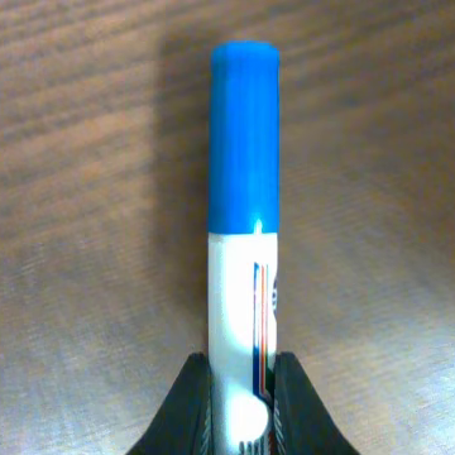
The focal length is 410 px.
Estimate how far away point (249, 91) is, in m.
0.08
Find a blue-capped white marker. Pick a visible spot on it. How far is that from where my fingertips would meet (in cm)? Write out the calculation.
Where the fingertips would meet: pixel (243, 374), depth ≈ 9.5 cm
Blue-capped white marker: pixel (244, 100), depth ≈ 7.9 cm
Forward = object depth − fingertip depth = 7.9 − 9.5 = -1.6 cm
Right of the fingertips ≈ 0.0 cm
Down from the fingertips ≈ -5.8 cm
Distance = √(forward² + right² + down²) = √((-1.6)² + 0.0² + (-5.8)²) = 6.0 cm
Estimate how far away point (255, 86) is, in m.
0.08
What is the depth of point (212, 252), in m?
0.08
